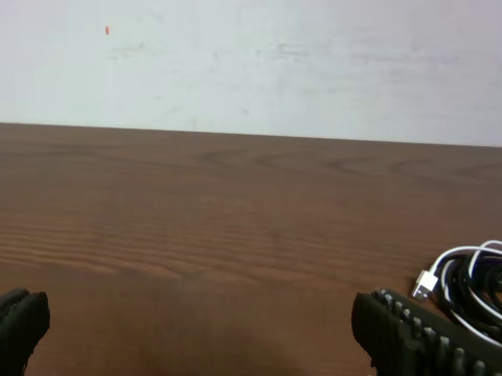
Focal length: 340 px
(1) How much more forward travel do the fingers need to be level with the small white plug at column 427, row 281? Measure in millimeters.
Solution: Roughly 162 millimeters.
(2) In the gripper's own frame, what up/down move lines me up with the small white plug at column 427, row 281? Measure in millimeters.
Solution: 134 millimeters down.
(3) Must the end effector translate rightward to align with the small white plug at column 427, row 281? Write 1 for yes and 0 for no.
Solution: 1
